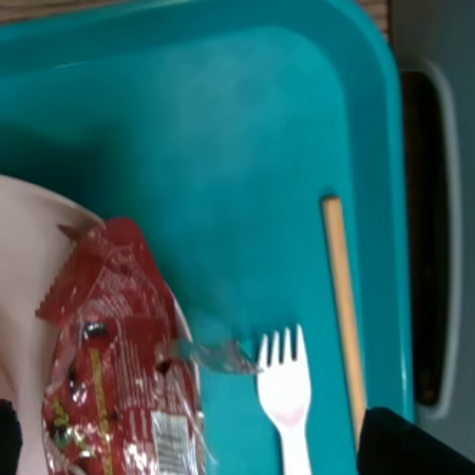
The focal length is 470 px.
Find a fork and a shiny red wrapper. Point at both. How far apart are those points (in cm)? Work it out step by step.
Fork: at (283, 379), depth ≈ 21.6 cm
Shiny red wrapper: at (124, 444), depth ≈ 16.0 cm
Offset in the image plane ≈ 6.6 cm
Depth offset = 21.6 − 16.0 = 5.6 cm
Distance = √(offset in the image plane² + depth offset²) = √(6.6² + 5.6²) = 8.7 cm
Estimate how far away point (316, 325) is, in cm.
21.6
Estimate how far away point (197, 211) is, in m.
0.194
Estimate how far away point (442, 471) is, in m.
0.067
